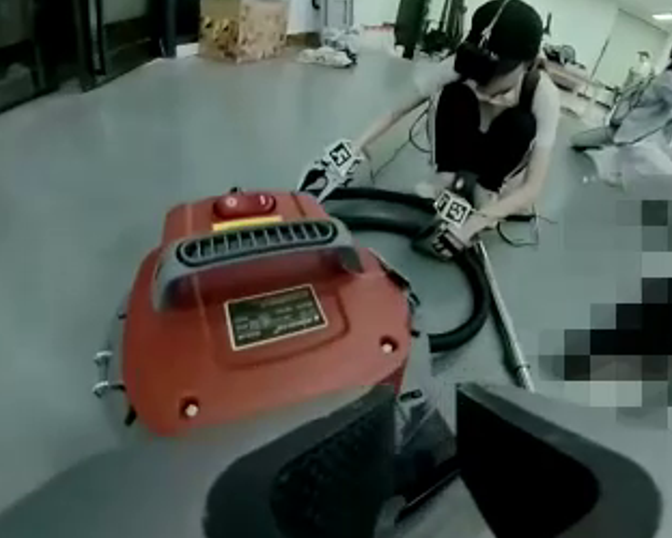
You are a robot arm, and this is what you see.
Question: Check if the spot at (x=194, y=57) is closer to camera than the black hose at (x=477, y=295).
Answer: No

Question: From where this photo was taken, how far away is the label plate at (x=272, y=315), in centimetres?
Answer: 21.3

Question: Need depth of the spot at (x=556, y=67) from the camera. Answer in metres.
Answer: 2.678

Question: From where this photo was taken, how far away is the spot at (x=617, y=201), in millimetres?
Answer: 1363

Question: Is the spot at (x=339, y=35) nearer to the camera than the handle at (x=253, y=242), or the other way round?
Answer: handle at (x=253, y=242)

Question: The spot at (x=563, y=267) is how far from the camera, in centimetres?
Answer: 93.9

